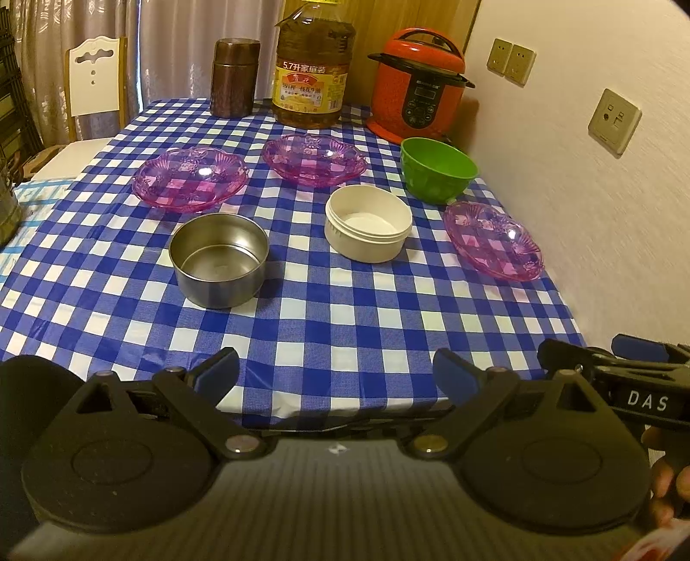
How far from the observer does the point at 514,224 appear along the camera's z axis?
1.689ft

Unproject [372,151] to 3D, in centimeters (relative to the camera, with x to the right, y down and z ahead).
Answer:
(7.8, -26.5, 66.2)

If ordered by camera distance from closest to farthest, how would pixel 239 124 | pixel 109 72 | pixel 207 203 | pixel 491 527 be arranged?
pixel 491 527, pixel 207 203, pixel 239 124, pixel 109 72

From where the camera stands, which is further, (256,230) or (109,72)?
(109,72)

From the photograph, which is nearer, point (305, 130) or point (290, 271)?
point (290, 271)

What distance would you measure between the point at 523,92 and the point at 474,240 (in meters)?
0.37

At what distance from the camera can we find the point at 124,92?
110.0cm

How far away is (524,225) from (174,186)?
644mm

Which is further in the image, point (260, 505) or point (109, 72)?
point (109, 72)

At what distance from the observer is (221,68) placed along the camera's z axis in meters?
0.60

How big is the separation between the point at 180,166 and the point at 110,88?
117.4cm

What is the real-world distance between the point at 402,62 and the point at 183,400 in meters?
0.73

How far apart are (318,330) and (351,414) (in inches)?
3.75

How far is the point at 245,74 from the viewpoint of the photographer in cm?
62.8

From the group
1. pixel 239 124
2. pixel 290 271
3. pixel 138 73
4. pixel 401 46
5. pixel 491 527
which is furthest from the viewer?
pixel 138 73

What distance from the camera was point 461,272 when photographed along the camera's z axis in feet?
1.44

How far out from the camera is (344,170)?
1.852ft

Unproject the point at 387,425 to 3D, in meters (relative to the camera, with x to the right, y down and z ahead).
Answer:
(0.051, 0.155, 0.300)

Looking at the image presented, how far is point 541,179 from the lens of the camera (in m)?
0.50

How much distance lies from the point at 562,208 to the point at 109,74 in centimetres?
175.6

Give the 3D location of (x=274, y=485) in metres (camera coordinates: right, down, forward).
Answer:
(-0.011, 0.038, 0.048)

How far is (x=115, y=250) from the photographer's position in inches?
13.78

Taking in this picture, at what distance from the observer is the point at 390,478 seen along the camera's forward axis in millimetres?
50
